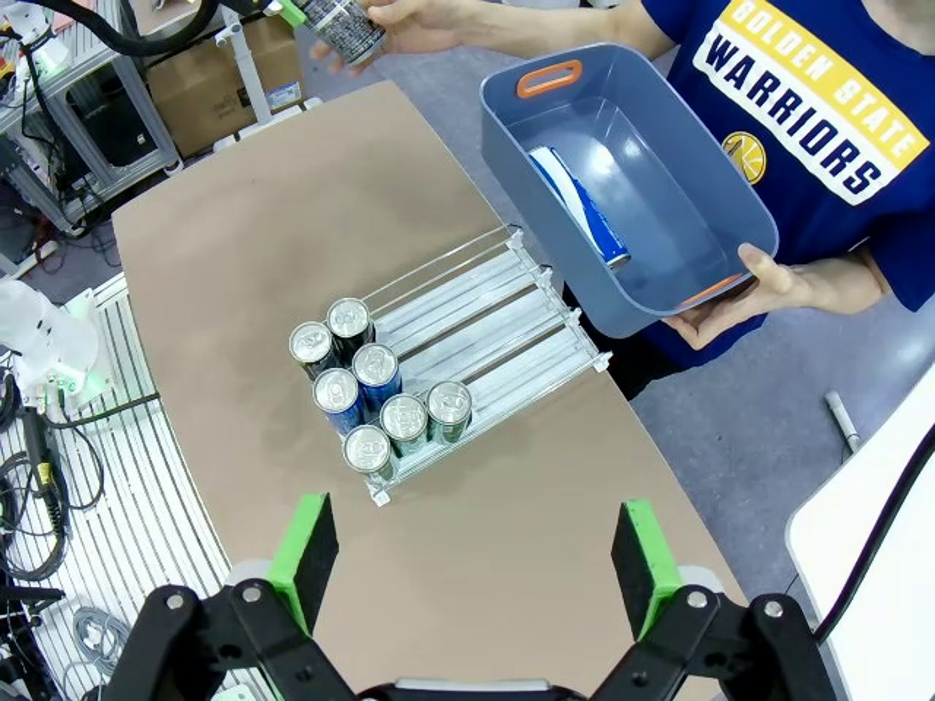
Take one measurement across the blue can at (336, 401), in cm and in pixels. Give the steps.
Real span ≈ 4.7 cm
Opposite edges: (323, 411), (358, 387)
Apparent span = sqrt((358 - 323)^2 + (411 - 387)^2) = 42 px
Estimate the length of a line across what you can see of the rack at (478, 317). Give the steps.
Real span ≈ 26.1 cm
Opposite edges: (400, 277), (491, 427)
Apparent span = sqrt((491 - 400)^2 + (427 - 277)^2) = 175 px
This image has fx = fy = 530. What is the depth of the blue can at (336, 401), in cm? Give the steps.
Depth = focal length * real span / apparent span = 530 * 4.7 / 42 = 59.3 cm
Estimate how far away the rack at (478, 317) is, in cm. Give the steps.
Depth = focal length * real span / apparent span = 530 * 26.1 / 175 = 79.0 cm
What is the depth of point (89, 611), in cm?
68.6
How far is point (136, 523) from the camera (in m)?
0.756
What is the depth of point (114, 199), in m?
1.730
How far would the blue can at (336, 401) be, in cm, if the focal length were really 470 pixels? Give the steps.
Depth = focal length * real span / apparent span = 470 * 4.7 / 42 = 52.6 cm
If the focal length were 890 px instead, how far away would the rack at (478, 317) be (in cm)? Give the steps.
Depth = focal length * real span / apparent span = 890 * 26.1 / 175 = 132.7 cm
